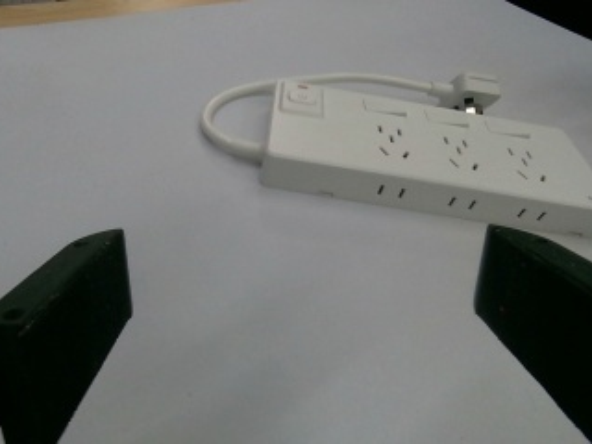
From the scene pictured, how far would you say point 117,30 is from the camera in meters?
0.34

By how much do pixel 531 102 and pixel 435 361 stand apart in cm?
30.5

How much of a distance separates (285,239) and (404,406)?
0.10m

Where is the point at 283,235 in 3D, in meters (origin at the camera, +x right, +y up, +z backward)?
(-0.007, -0.008, -0.218)

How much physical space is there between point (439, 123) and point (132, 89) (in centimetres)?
21.8

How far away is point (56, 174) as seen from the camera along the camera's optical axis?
0.21 meters

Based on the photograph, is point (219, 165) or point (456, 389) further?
point (219, 165)

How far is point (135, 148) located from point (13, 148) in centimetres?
6.9

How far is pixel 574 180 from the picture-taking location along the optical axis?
0.873ft

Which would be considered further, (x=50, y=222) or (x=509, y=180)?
(x=509, y=180)

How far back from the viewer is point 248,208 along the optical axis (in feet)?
0.74

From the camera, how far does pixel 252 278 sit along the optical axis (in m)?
0.20

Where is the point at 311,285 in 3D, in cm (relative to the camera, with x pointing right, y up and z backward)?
(0.7, -3.1, -19.9)

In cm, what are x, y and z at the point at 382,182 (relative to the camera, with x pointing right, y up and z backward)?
(4.9, 2.3, -23.7)

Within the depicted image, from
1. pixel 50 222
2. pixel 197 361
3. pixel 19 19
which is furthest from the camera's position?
pixel 19 19

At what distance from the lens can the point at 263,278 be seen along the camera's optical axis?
0.643 ft

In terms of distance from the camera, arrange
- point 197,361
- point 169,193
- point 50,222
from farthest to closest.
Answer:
point 169,193 → point 50,222 → point 197,361

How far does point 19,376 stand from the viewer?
58 mm

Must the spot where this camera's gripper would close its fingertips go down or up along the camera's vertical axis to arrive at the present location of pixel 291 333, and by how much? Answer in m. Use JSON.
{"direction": "down", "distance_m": 0.042}

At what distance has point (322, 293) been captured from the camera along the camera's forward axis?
19.7 centimetres

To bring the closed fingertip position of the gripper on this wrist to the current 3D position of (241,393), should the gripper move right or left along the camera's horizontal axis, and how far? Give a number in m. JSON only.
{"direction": "left", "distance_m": 0.021}

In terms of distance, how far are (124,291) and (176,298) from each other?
91mm

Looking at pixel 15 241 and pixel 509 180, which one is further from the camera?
pixel 509 180

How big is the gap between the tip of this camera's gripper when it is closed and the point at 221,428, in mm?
82

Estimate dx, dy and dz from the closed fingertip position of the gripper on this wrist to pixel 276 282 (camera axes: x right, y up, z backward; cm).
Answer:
(-0.9, -2.2, -8.2)

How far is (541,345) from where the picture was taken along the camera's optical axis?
0.271ft
